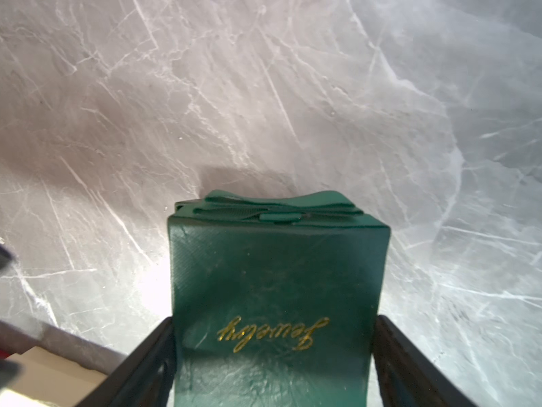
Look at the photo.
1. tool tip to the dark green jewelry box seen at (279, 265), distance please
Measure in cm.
2.8 centimeters in a straight line.
